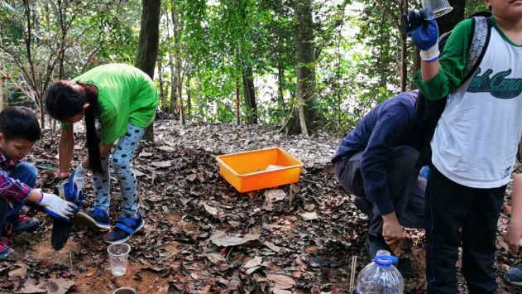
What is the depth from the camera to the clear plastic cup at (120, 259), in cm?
273.2
